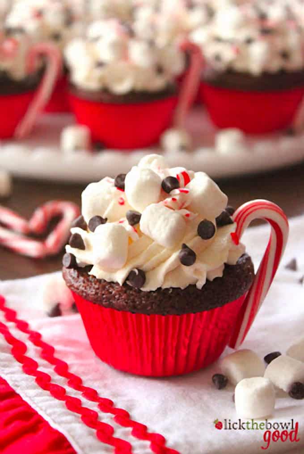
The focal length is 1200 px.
width (the blurred cupcake in background at (123, 84))	7 cm
the white frosting swirl at (156, 228) grip opening	6 cm
the candy cane at (266, 261) max extent	6 cm
grip width for the mug-shaped cupcake at (166, 269)	7 cm
closest to lens, the white frosting swirl at (156, 228) or the blurred cupcake in background at (123, 84)	The white frosting swirl
